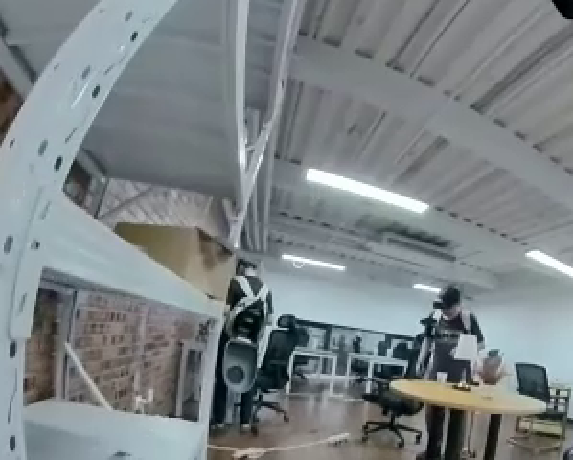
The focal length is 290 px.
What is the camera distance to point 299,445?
6.579 ft

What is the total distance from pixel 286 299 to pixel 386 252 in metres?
1.800

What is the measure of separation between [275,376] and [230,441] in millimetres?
928

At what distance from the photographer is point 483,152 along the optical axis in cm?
201.6

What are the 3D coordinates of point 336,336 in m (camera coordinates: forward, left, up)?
(4.357, -0.729, -1.660)

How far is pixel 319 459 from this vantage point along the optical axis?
5.767ft

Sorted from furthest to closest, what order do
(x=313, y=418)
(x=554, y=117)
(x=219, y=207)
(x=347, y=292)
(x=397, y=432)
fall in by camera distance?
(x=347, y=292), (x=219, y=207), (x=313, y=418), (x=397, y=432), (x=554, y=117)

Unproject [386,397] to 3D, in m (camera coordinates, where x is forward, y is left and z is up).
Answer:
(2.350, -0.886, -1.598)

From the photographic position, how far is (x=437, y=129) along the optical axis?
2.010 metres

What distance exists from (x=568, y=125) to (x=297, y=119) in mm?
2372

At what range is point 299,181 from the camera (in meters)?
3.516

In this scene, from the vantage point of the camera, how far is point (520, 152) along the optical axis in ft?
6.706

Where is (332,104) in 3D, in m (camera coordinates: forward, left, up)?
(2.550, -0.343, 1.090)

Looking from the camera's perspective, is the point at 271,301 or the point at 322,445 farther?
the point at 271,301

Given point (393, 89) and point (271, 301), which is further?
point (271, 301)

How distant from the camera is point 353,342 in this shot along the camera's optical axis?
4.227 meters

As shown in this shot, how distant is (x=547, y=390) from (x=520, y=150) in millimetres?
2558

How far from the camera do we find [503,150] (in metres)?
2.032

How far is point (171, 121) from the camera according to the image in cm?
76.1

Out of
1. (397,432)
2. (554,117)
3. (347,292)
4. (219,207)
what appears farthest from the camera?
(347,292)

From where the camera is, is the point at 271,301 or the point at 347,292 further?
the point at 347,292

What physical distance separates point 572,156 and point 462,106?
4.014ft

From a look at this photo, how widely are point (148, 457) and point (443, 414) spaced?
6.826 feet
